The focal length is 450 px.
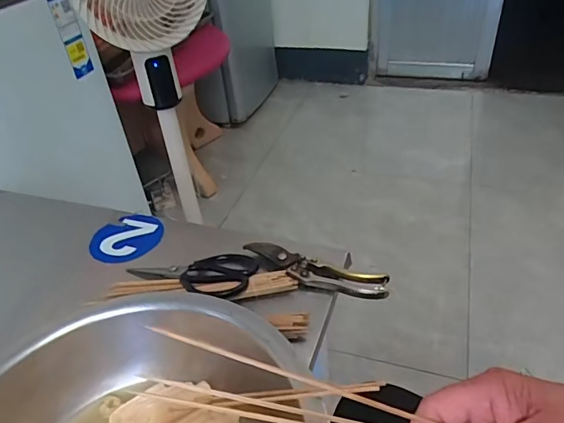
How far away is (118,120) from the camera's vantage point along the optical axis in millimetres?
1292

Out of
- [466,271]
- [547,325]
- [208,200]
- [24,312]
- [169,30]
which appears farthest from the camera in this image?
[208,200]

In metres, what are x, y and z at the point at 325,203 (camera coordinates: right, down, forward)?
(0.161, -0.028, 1.665)

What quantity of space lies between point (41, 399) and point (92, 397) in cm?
4.8

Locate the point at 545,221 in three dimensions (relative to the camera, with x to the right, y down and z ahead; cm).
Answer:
(84.9, 3.4, 144.7)

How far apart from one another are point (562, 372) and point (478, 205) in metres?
0.62

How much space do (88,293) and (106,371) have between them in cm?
18.4

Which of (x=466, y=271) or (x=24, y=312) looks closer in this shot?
(x=24, y=312)

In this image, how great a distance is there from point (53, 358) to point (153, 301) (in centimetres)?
11.3

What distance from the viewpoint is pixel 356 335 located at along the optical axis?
1.16 metres

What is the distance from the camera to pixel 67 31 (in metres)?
1.04

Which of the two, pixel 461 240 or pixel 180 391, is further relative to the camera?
pixel 461 240

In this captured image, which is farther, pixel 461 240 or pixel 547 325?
pixel 461 240

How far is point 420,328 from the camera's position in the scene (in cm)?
118.6

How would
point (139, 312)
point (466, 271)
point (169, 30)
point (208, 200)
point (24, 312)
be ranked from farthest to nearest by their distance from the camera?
point (208, 200)
point (466, 271)
point (169, 30)
point (24, 312)
point (139, 312)

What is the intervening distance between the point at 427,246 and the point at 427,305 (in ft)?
0.75

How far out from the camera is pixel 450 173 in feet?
5.71

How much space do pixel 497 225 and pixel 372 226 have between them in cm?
40.3

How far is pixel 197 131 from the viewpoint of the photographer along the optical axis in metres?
1.99

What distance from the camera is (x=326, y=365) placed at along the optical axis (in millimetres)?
1126

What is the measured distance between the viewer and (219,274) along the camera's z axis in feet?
2.02

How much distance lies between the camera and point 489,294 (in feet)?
4.16

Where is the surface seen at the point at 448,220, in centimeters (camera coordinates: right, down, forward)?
(55.5, 3.0, 149.4)
